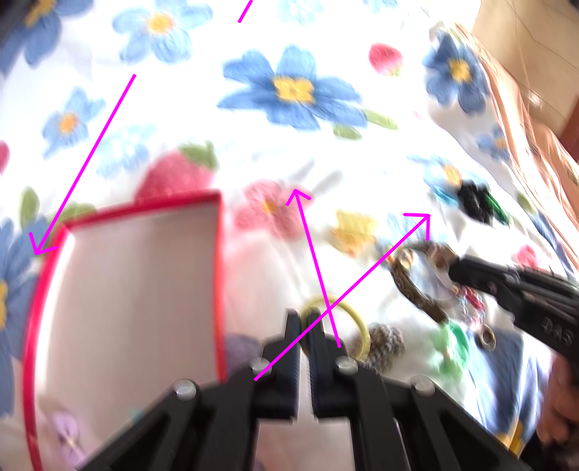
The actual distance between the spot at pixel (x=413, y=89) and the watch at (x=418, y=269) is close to 21.9 in.
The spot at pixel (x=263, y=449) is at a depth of 4.4 in.
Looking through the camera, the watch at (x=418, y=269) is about 8.5 in away.
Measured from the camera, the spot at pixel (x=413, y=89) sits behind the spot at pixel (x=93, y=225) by 11.7 in.
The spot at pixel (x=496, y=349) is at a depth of 6.1 in.
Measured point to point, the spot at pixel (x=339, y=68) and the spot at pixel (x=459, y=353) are 22.5 in apart.
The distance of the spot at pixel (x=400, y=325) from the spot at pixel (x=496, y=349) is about 4.6 in.
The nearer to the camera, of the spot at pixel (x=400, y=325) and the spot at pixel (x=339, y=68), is the spot at pixel (x=400, y=325).
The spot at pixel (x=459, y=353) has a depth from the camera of 5.7 in.
